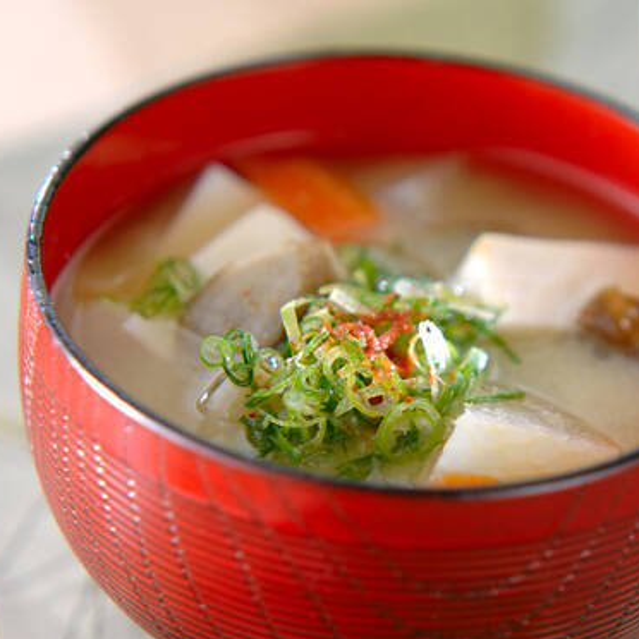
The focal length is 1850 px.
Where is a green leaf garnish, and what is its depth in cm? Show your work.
Position in the image: (361, 371)
Opposite edges: (244, 402), (495, 334)
Size in the image = √((495 − 244)² + (402 − 334)²) = 260 px
Actual size ≈ 3.9 cm
Depth = focal length × actual size / size in the image = 1850 × 3.9 / 260 = 27.8 cm
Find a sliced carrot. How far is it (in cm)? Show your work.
Position in the image: (311, 194)
Opposite edges: (236, 162), (371, 224)
Size in the image = √((371 − 236)² + (224 − 162)²) = 149 px
Actual size ≈ 2.7 cm
Depth = focal length × actual size / size in the image = 1850 × 2.7 / 149 = 33.5 cm
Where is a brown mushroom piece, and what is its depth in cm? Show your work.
Position in the image: (261, 289)
Opposite edges: (188, 327), (332, 253)
Size in the image = √((332 − 188)² + (327 − 253)²) = 162 px
Actual size ≈ 2.6 cm
Depth = focal length × actual size / size in the image = 1850 × 2.6 / 162 = 29.7 cm
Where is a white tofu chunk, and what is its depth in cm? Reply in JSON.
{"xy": [572, 279], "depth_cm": 32.1}
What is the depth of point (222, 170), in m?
0.330
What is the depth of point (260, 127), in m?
0.336
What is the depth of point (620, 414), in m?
0.298
